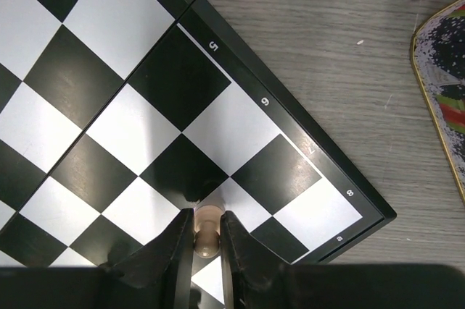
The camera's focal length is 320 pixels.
**Question:** Teleop here — fingers closer to the pale beige pawn @ (207, 215) or the square black-and-pale-grey checked chessboard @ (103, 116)? Format: JSON
**Answer:** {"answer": "pale beige pawn"}

